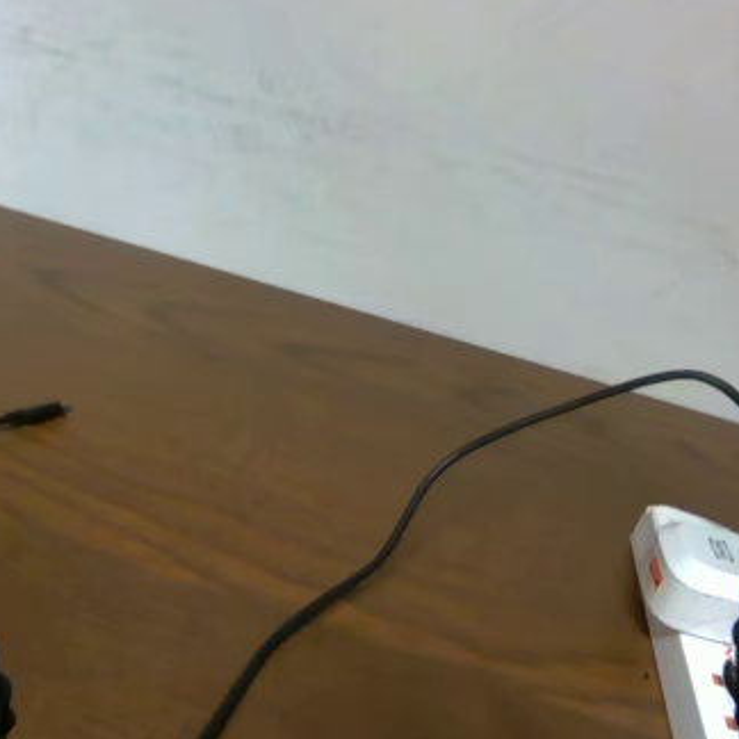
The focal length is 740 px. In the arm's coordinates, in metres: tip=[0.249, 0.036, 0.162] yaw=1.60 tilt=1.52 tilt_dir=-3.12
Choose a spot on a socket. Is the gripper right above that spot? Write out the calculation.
Socket: at (699, 655)
Spot straight below the gripper: below the picture
Error right in the picture ~ 0.183 m
Error up in the picture ~ 0.164 m
Picture right, in the arm's axes = (cos(yaw), sin(yaw)) = (cos(1.60), sin(1.60)) = (-0.029, 1.000)
Picture up, in the arm's axes = (-sin(yaw), cos(yaw)) = (-1.000, -0.029)
Move = error right * picture right + error up * picture up = 0.183 * (-0.029, 1.000) + 0.164 * (-1.000, -0.029) = (-0.169, 0.178) m
Goal = tip + move = (0.249, 0.036) + (-0.169, 0.178) = (0.080, 0.214) m
Length of the move = sqrt((-0.169)**2 + 0.178**2) = 0.245 m
Lined up (within 0.02 m)? 0.245 >= 0.02, so no
